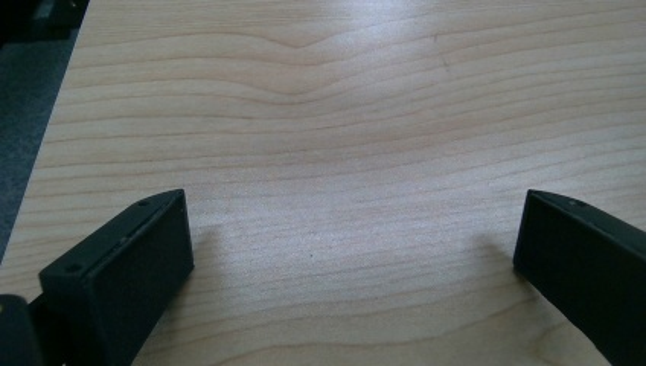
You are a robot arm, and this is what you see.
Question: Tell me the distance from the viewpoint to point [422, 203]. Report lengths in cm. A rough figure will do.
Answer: 10 centimeters.

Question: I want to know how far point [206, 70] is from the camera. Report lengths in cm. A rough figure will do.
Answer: 13 centimeters.

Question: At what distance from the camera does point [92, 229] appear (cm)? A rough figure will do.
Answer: 10 centimeters.

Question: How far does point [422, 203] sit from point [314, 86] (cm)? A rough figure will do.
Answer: 6 centimeters.

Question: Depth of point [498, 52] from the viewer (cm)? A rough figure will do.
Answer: 13 centimeters.

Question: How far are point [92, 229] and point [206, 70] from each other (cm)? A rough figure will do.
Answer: 7 centimeters.

